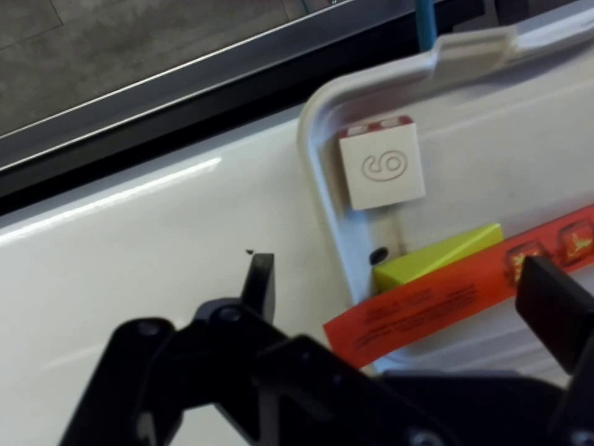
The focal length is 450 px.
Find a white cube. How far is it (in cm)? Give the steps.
Pixel: (382, 168)
Edge pixels: (344, 171), (419, 155)
Apparent size = √((419 - 344)² + (171 - 155)²) = 77 px
Physical size ≈ 3.2 cm
Distance = focal length · physical size / apparent size = 450 · 3.2 / 77 = 18.7 cm
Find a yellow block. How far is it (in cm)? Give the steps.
Pixel: (437, 261)
Edge pixels: (373, 280), (502, 233)
Apparent size = √((502 - 373)² + (280 - 233)²) = 137 px
Physical size ≈ 6.6 cm
Distance = focal length · physical size / apparent size = 450 · 6.6 / 137 = 21.7 cm
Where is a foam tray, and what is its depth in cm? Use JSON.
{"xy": [529, 135], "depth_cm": 21.3}
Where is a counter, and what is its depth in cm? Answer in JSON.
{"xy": [146, 261], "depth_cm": 24.4}
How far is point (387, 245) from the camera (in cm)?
22.8
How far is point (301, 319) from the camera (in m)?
0.261
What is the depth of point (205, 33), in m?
0.997
